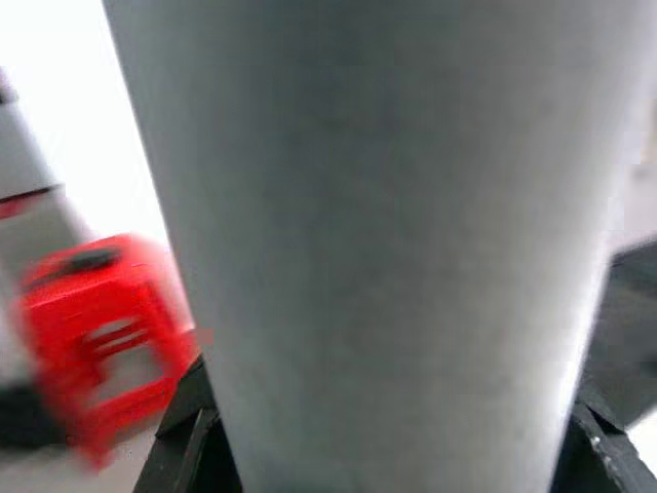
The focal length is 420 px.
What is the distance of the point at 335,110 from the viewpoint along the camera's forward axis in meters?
0.04

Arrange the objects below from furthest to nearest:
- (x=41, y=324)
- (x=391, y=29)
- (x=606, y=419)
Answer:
1. (x=41, y=324)
2. (x=606, y=419)
3. (x=391, y=29)

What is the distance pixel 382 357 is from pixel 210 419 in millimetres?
33

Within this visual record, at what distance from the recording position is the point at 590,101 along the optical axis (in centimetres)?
4.0

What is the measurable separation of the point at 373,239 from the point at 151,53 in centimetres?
2.9

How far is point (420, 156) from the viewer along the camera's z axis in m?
0.04

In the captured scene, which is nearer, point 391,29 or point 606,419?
point 391,29

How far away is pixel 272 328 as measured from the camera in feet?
0.16

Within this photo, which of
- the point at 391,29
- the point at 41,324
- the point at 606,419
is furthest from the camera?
the point at 41,324

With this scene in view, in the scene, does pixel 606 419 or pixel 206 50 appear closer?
pixel 206 50

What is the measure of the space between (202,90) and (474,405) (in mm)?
48

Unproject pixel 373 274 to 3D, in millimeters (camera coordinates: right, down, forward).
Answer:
(4, 4, 44)

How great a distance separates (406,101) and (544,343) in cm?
3.5

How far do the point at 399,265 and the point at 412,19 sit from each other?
0.02 m

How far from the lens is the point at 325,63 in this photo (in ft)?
0.12

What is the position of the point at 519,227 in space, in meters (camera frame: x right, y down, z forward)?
(0.020, -0.001, 0.043)

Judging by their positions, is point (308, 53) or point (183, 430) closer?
point (308, 53)

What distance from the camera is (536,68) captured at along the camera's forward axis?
0.04 meters

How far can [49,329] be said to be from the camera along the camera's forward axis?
2.861ft

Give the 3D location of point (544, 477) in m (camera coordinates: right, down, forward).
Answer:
(0.032, 0.036, 0.062)

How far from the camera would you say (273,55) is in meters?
0.04

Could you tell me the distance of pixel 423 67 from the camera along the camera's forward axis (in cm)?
3.6
